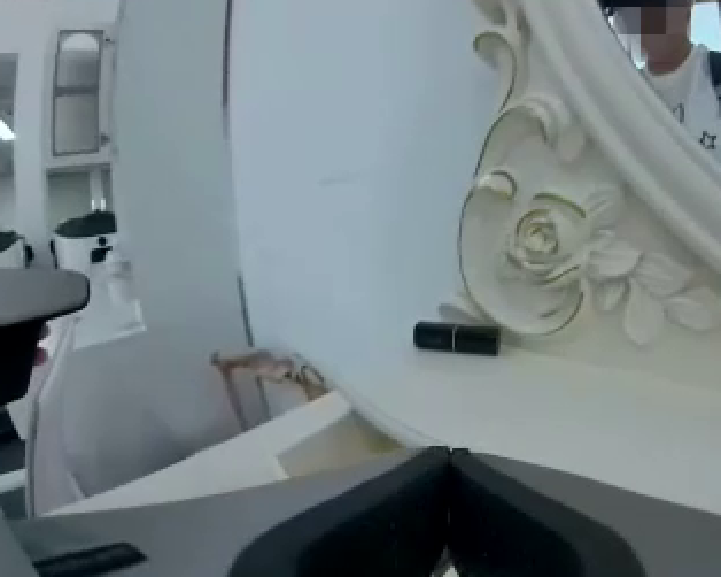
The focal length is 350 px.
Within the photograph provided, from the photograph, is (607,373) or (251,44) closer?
(607,373)

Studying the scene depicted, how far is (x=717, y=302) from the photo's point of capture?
139 millimetres

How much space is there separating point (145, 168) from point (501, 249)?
78.3cm

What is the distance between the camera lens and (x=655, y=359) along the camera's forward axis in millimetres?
178

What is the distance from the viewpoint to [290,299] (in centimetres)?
69.3

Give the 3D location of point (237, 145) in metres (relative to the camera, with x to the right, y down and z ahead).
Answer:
(-0.294, -0.322, 0.778)

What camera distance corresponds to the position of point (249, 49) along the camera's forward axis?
0.67 m

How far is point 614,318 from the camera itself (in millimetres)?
196

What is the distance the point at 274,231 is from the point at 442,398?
1.816 ft

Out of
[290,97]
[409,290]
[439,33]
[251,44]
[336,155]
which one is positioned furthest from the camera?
[251,44]

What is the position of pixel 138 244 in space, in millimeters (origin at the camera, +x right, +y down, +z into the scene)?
(-491, -89, 737)

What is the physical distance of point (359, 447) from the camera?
0.826 feet

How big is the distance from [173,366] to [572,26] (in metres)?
0.94

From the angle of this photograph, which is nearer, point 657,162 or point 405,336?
point 657,162

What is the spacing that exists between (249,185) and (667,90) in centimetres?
75.9

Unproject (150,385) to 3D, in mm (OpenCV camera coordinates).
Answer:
(-497, 222, 783)

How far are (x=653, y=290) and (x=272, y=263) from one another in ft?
2.20

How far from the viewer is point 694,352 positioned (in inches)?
6.12

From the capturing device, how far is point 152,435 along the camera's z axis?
2.589 ft

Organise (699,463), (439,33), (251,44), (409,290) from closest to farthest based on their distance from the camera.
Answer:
1. (699,463)
2. (439,33)
3. (409,290)
4. (251,44)

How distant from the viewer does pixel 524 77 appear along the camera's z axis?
8.12 inches

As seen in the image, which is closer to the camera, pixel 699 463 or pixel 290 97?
pixel 699 463

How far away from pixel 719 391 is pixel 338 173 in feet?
1.61
